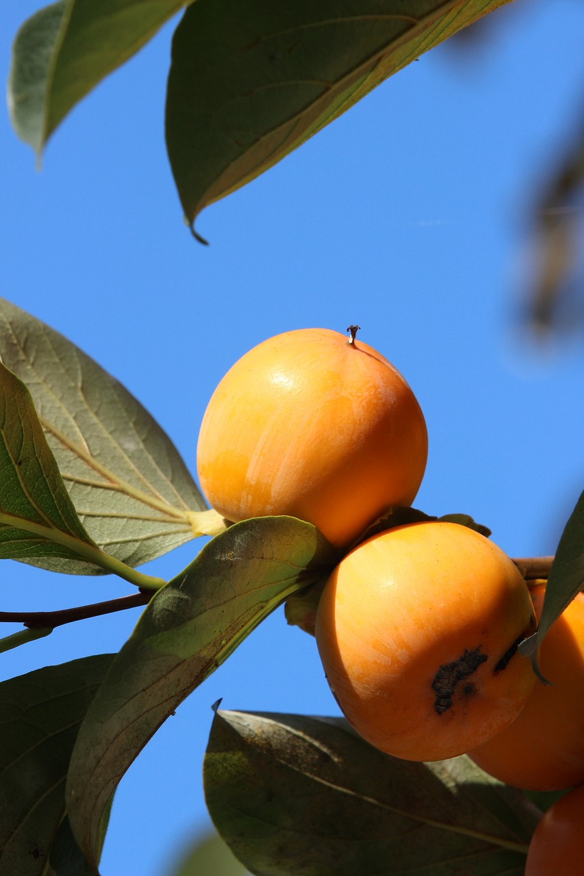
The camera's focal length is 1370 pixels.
The ripe persimmon at [426, 638] measures 6.5 cm across.
The actual distance between the green leaf at [186, 648] and the ripe persimmon at [426, 638] is close to 6.5 cm.
The depth of the ripe persimmon at [426, 638] is 36.9 cm.
